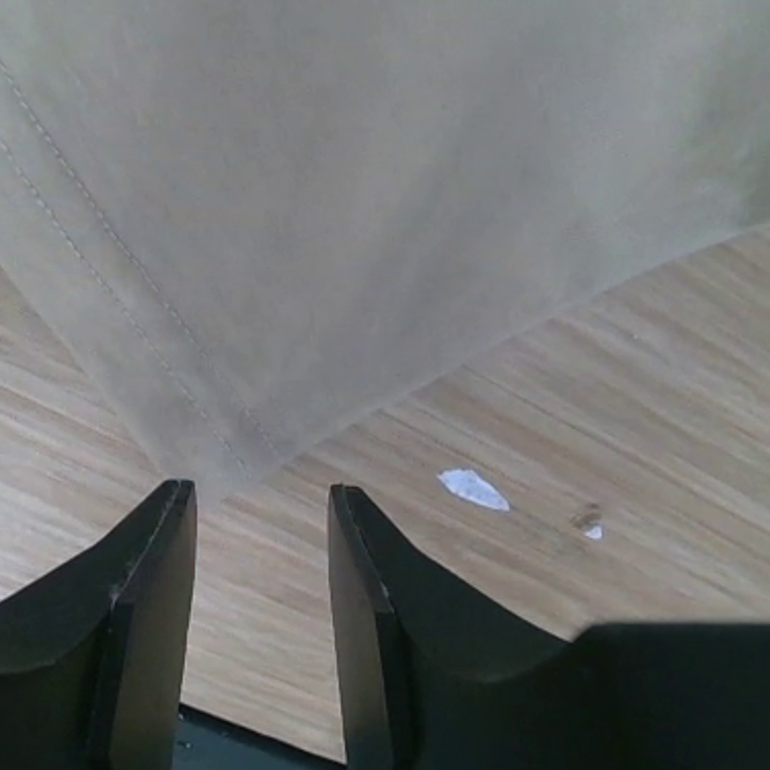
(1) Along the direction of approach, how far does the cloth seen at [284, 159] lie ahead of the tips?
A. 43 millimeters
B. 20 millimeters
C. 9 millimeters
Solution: A. 43 millimeters
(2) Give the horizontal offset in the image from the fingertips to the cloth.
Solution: 5 millimeters right
